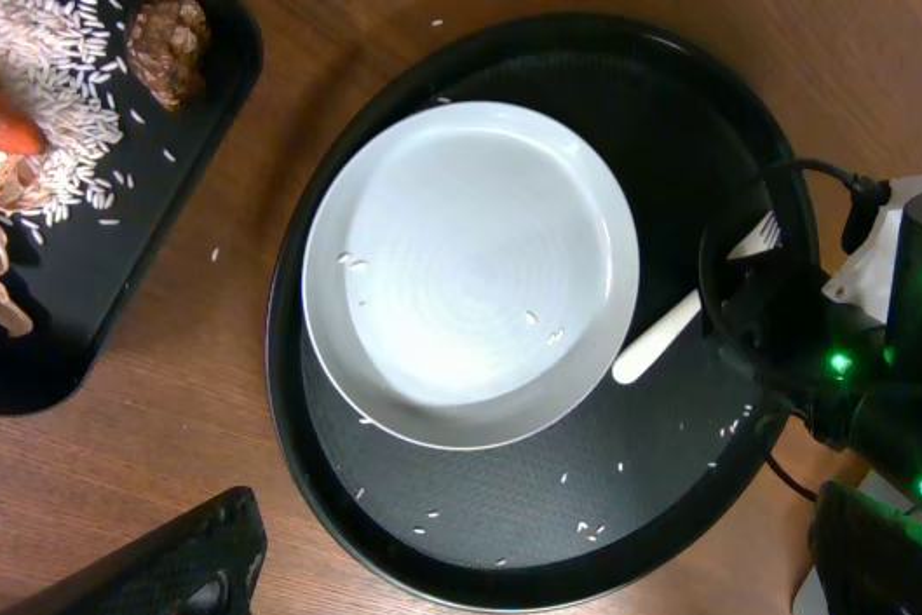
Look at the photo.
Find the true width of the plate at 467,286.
189mm
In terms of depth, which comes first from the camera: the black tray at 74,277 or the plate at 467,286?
the black tray
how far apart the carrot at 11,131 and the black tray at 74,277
61mm
